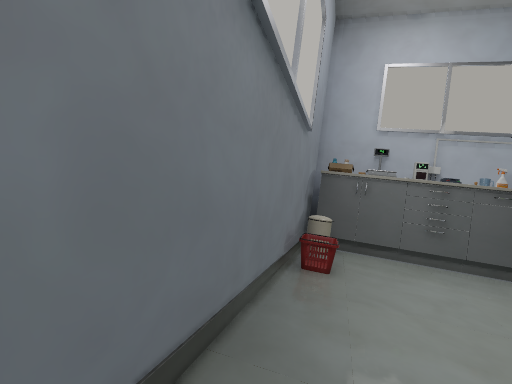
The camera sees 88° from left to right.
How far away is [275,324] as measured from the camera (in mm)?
1105

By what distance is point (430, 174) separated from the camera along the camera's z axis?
10.749 ft

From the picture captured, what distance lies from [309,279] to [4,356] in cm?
167.0

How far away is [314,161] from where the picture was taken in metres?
3.396

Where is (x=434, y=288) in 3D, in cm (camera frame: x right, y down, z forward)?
(134.4, 72.7, 199.3)

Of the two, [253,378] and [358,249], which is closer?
[253,378]

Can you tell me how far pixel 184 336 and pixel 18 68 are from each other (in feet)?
2.334

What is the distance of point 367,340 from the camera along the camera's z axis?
1073mm

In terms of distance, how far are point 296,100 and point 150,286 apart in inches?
59.66

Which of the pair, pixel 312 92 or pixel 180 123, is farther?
pixel 312 92

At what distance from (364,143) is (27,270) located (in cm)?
370.2

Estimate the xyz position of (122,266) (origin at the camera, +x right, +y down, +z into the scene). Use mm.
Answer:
(-249, 139, 494)

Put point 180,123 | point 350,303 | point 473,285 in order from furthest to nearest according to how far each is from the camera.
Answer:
1. point 473,285
2. point 350,303
3. point 180,123

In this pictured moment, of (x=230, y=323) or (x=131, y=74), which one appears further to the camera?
(x=230, y=323)

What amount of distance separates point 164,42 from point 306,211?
9.427 feet

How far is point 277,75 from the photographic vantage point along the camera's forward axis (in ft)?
4.309

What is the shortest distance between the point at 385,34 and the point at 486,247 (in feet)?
9.309

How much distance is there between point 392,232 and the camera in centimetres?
284.2

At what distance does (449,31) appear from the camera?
328.7 centimetres

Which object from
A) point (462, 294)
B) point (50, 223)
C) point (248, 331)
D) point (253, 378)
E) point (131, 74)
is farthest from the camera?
point (462, 294)

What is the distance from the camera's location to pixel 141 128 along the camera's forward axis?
0.497m

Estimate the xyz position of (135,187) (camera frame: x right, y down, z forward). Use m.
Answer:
(-0.228, -0.009, 0.501)

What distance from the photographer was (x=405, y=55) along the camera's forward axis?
3423 millimetres
